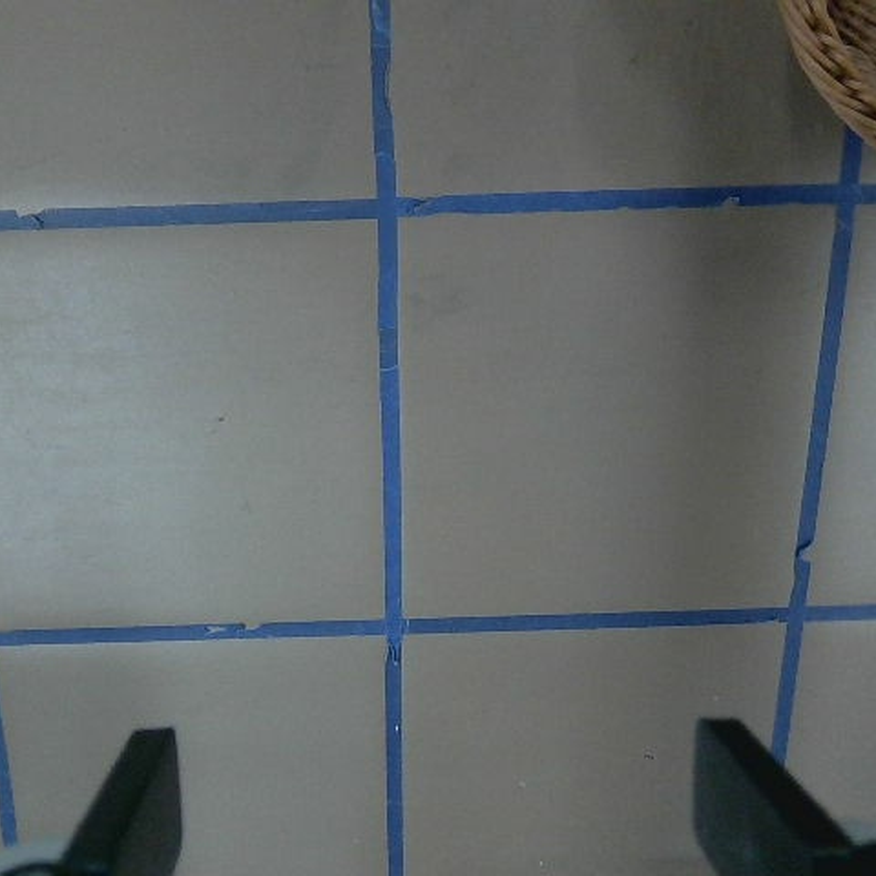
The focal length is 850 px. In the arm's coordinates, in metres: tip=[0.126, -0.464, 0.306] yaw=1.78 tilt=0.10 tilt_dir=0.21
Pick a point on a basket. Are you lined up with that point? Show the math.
Basket: at (873, 55)
Spot straight below the gripper: (391, 424)
Gap right in the image ≈ 0.231 m
Gap up in the image ≈ 0.179 m
Image right, in the arm's axes = (cos(yaw), sin(yaw)) = (cos(1.78), sin(1.78)) = (-0.208, 0.978)
Image up, in the arm's axes = (-sin(yaw), cos(yaw)) = (-0.978, -0.208)
Move = gap right × image right + gap up × image up = 0.231 × (-0.208, 0.978) + 0.179 × (-0.978, -0.208) = (-0.223, 0.189) m
Target = tip + move = (0.126, -0.464) + (-0.223, 0.189) = (-0.097, -0.275) m
Distance to move = √((-0.223)² + 0.189²) = 0.292 m
Lined up (within 0.02 m)? 0.292 ≥ 0.02, so no
